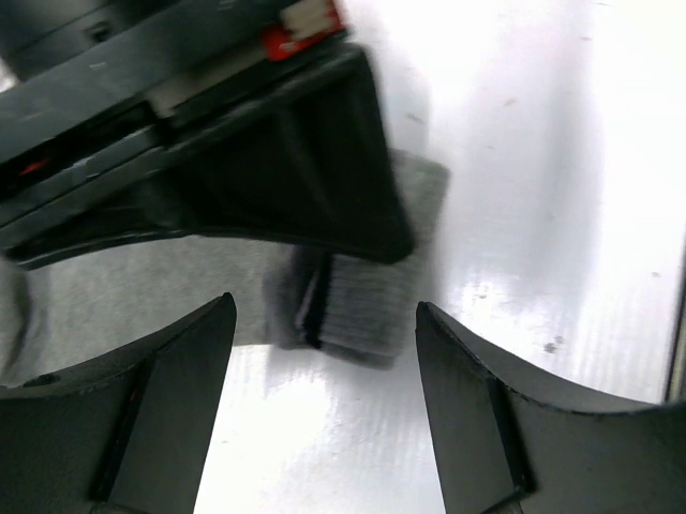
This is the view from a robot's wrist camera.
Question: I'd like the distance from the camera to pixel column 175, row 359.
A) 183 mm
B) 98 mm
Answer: B) 98 mm

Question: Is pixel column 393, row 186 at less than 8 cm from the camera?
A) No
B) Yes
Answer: A) No

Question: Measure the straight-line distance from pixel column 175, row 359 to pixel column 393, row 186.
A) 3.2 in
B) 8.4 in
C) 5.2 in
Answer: A) 3.2 in

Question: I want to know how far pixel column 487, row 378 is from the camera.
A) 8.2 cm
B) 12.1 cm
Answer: A) 8.2 cm

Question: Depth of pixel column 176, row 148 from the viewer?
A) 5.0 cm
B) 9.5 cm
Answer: B) 9.5 cm

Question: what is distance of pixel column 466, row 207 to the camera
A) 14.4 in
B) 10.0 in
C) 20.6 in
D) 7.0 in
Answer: D) 7.0 in

